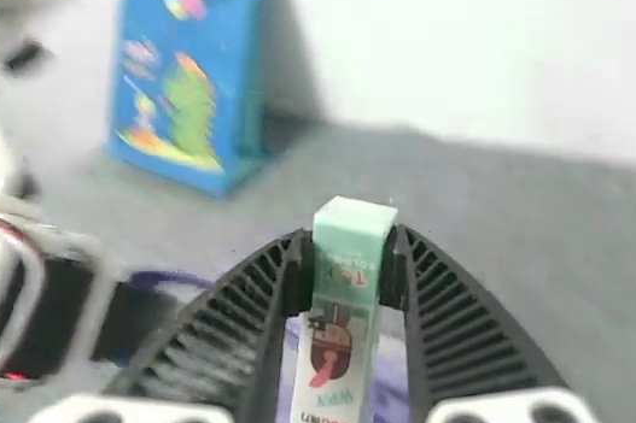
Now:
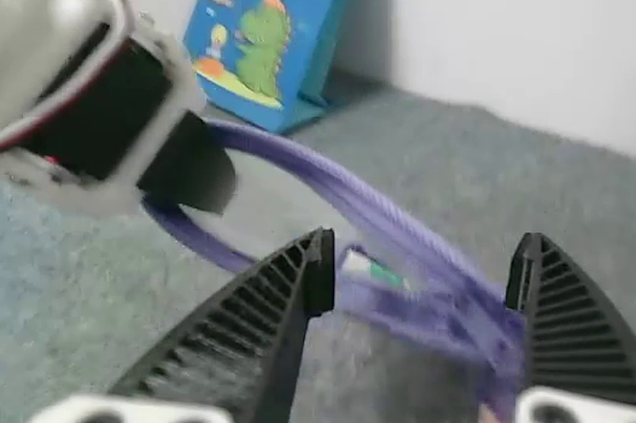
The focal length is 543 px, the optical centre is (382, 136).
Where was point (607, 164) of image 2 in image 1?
[527, 166]
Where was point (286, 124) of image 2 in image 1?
[230, 181]
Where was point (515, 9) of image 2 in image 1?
[419, 37]
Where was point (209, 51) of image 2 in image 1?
[138, 120]
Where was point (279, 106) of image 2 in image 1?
[217, 166]
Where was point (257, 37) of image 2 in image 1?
[182, 102]
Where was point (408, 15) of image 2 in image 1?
[323, 53]
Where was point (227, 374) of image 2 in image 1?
on the gripper
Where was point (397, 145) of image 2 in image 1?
[336, 182]
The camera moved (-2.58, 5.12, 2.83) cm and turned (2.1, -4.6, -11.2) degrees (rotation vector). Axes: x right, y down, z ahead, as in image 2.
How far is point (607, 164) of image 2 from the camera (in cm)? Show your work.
Same point in image 1: (527, 166)
Lens distortion: small
Without the rotation = (527, 166) rotated by (-2.1, 4.6, 11.2) degrees = (564, 220)
Disparity in y = 220 - 164 = 56 px
Pixels from centre = 220 - 136 = 84 px
Depth = (focal length * move down - pixels from centre * move ahead) / disparity = (543 * 5.12 - 84 * 2.83) / 56 = (2780.16 - 237.72) / 56 = 2542.44 / 56 = 45.4 cm
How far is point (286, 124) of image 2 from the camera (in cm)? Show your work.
Same point in image 1: (230, 181)
Lens distortion: small
Without the rotation = (230, 181) rotated by (-2.1, 4.6, 11.2) degrees = (268, 174)
Disparity in y = 174 - 124 = 50 px
Pixels from centre = 174 - 136 = 38 px
Depth = (focal length * move down - pixels from centre * move ahead) / disparity = (543 * 5.12 - 38 * 2.83) / 50 = (2780.16 - 107.54) / 50 = 2672.62 / 50 = 53.5 cm
